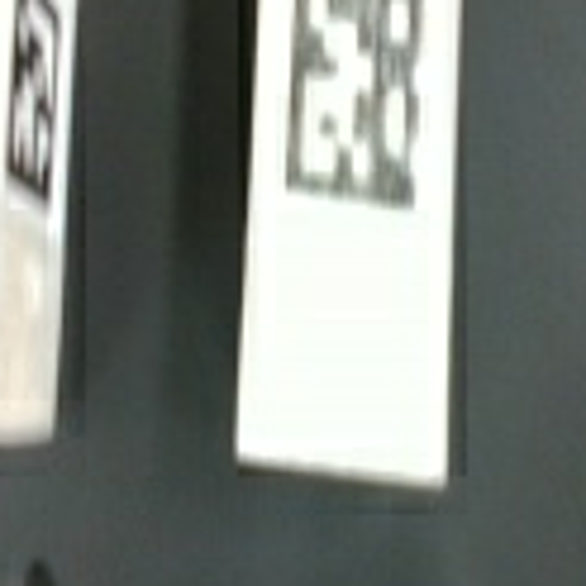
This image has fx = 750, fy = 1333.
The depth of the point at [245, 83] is 14.3 cm.
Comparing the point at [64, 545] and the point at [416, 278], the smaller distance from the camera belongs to the point at [416, 278].
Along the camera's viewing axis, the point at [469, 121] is 14.1 cm out.
